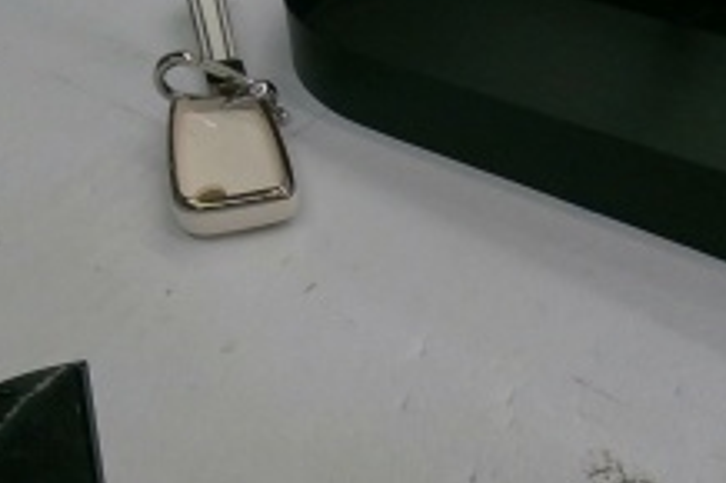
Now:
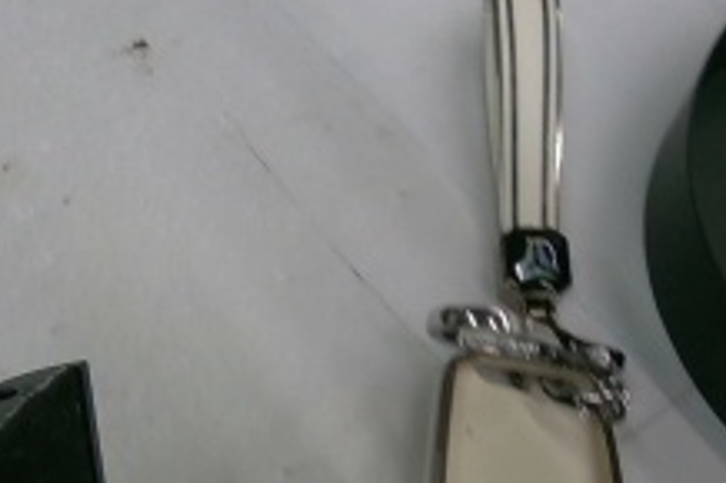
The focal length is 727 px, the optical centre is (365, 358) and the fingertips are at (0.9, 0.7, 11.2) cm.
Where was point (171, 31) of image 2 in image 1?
[3, 43]
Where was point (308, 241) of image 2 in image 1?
[94, 102]
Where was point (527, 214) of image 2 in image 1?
[218, 57]
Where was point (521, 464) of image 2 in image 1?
[220, 136]
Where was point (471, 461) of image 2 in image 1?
[191, 144]
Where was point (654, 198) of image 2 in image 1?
[295, 46]
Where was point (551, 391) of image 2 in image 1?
[235, 105]
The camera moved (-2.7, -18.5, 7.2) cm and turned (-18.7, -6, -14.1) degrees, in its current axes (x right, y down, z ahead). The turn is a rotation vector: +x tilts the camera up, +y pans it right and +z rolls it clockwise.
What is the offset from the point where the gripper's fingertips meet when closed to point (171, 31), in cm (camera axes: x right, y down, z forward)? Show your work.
Match in image 1: (3, 43)
Lens distortion: small
Corrected for the turn = (3, 43) rotated by (18.7, 6, 14.1) degrees = (152, -368)
Shift in y = -368 - 31 = -399 px
Pixels from centre = -368 - 358 = -726 px
Depth = (focal length * move down - pixels from centre * move ahead) / shift = (727 * (-18.5) - (-726) * 7.2) / (-399) = (-13449.5 - (-5227.2)) / (-399) = -8222.3 / (-399) = 20.6 cm
Right of the camera = (x - centre x) * depth / focal length = (171 - 365) * 20.6 / 727 = -5.5 cm
Down from the camera = (y - centre y) * depth / focal length = (31 - 358) * 20.6 / 727 = -9.3 cm
From the fingertips = (right, down, depth) - fingertips = (-5.5, -9.3, 20.6) - (0.9, 0.7, 11.2) = (-6.4, -10.0, 9.4) cm
Is that point where the fingertips would close? no
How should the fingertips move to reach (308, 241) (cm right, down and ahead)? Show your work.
Match in image 1: (94, 102)
Lens distortion: small
Corrected for the turn = (94, 102) rotated by (18.7, 6, 14.1) degrees = (245, -261)
Shift in y = -261 - 241 = -502 px
Pixels from centre = -261 - 358 = -619 px
Depth = (focal length * move down - pixels from centre * move ahead) / shift = (727 * (-18.5) - (-619) * 7.2) / (-502) = (-13449.5 - (-4456.8)) / (-502) = -8992.7 / (-502) = 17.9 cm
Right of the camera = (x - centre x) * depth / focal length = (308 - 365) * 17.9 / 727 = -1.4 cm
Down from the camera = (y - centre y) * depth / focal length = (241 - 358) * 17.9 / 727 = -2.9 cm
From the fingertips = (right, down, depth) - fingertips = (-1.4, -2.9, 17.9) - (0.9, 0.7, 11.2) = (-2.3, -3.6, 6.7) cm
Is that point where the fingertips would close? no
